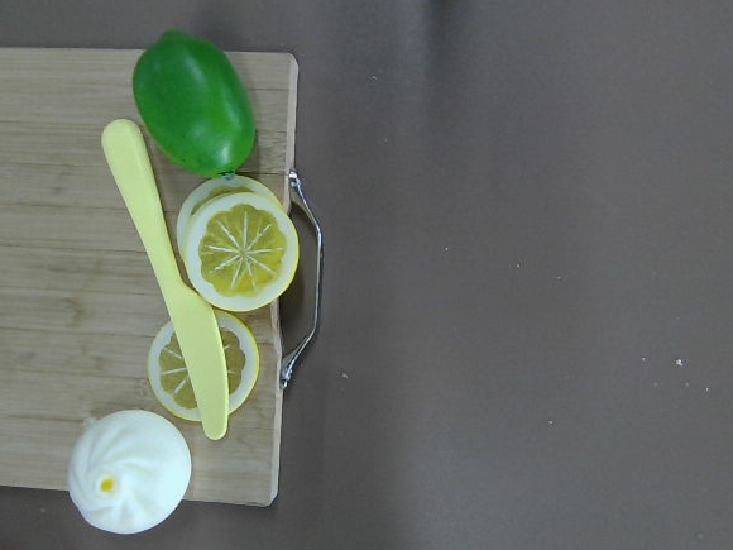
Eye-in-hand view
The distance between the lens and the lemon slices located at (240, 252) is 11.6 inches.
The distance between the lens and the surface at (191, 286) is 12.1 inches.
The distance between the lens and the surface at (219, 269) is 11.6 inches.
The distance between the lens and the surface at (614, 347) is 12.2 inches.
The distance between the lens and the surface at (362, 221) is 12.6 inches.
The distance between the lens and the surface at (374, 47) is 12.6 inches.
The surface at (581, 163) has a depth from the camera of 12.3 inches.
